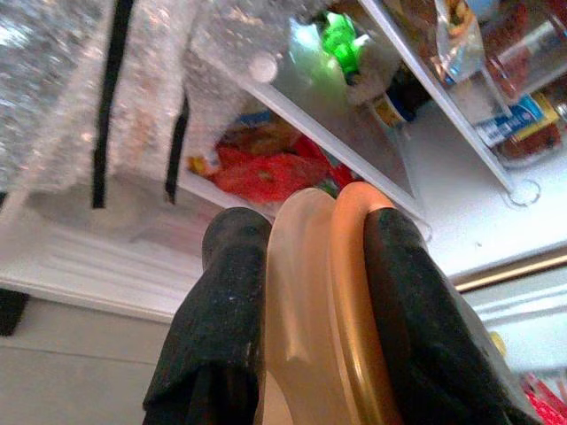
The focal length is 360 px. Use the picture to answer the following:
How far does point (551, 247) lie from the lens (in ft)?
1.761

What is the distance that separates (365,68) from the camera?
0.674 metres

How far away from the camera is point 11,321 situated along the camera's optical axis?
61.9cm

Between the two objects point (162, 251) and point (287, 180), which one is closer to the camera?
point (287, 180)

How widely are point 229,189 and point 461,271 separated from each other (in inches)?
16.46

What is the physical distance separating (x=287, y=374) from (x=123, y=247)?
755 millimetres

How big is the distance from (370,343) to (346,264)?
0.054ft

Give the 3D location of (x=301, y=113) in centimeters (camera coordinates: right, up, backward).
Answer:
(1.8, 12.4, -45.7)

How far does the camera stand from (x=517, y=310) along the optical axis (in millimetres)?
544

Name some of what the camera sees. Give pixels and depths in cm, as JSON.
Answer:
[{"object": "paler tub", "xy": [330, 301], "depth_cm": 7.1}]

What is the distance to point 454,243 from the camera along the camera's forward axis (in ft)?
2.062

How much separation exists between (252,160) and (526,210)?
451 mm

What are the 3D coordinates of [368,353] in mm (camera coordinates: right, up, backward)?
(14, -25, -63)

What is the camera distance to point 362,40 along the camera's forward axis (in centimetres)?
68.8

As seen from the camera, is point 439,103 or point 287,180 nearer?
point 439,103

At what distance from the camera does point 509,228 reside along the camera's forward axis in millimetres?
577

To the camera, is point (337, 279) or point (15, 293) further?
point (15, 293)

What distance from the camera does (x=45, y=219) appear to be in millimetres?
649
